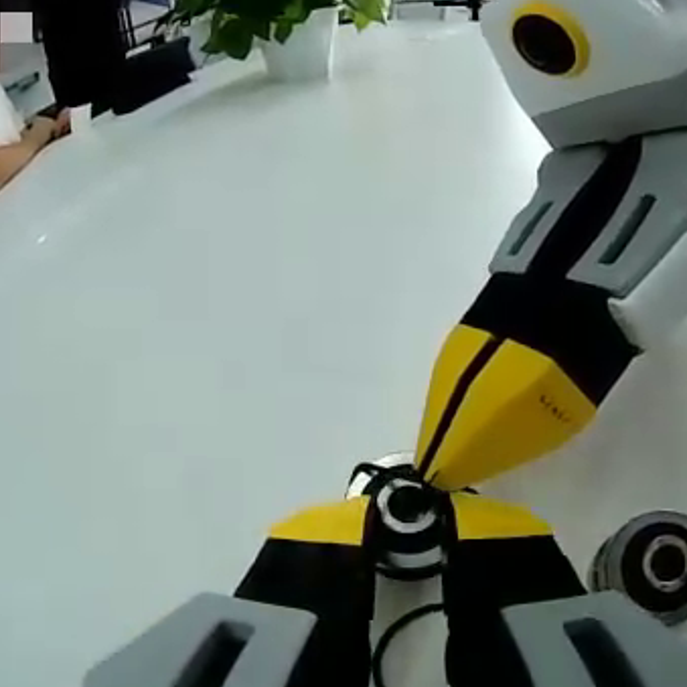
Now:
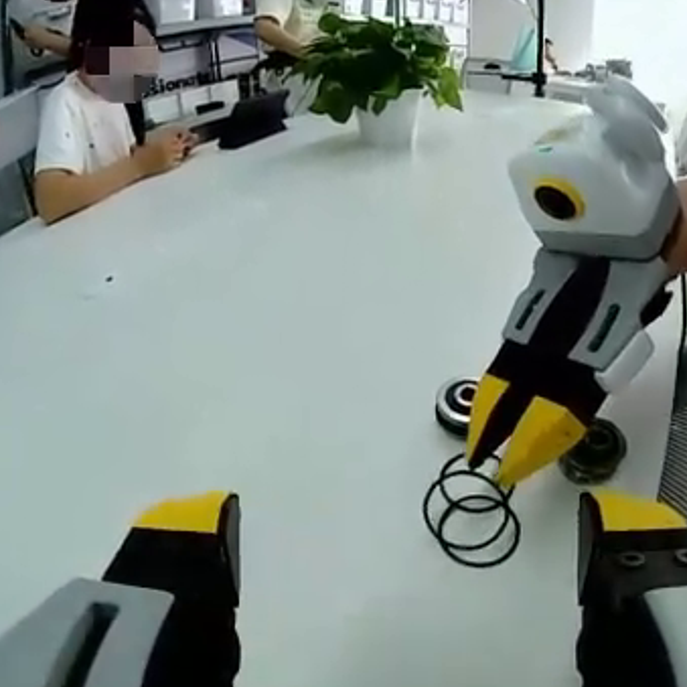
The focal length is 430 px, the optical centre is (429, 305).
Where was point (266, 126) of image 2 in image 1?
[168, 81]
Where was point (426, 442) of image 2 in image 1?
hidden
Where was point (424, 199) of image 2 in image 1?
[340, 132]
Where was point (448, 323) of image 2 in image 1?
[373, 321]
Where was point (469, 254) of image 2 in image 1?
[402, 198]
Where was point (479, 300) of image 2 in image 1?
[422, 274]
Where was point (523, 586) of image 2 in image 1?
out of view
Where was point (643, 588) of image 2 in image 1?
on the gripper
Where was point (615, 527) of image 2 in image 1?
on the gripper
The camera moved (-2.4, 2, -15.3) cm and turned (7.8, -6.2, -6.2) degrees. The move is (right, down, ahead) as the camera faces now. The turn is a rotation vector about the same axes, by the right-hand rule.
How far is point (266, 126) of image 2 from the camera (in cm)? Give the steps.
Same point in image 1: (168, 81)
Lens distortion: too large to triangulate
Depth ≈ 103.3 cm
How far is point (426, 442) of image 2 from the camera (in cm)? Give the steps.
Same point in image 1: hidden, so can't triangulate
Depth ≈ 26.4 cm
